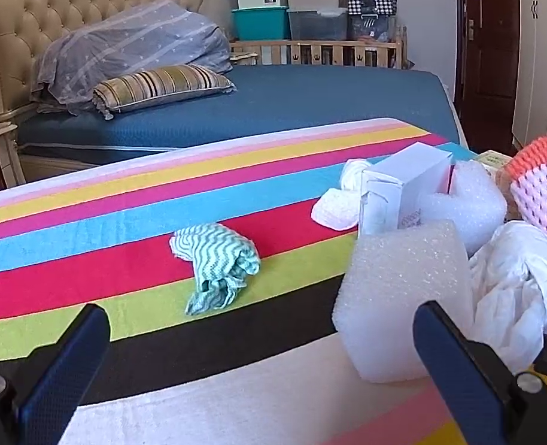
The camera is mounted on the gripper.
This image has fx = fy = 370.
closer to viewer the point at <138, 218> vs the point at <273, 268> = point at <273, 268>
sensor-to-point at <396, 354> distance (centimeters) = 15.4
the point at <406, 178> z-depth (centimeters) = 23.1
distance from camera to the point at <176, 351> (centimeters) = 19.9
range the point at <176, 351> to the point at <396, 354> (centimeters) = 12.1
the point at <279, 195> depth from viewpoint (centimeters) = 36.3
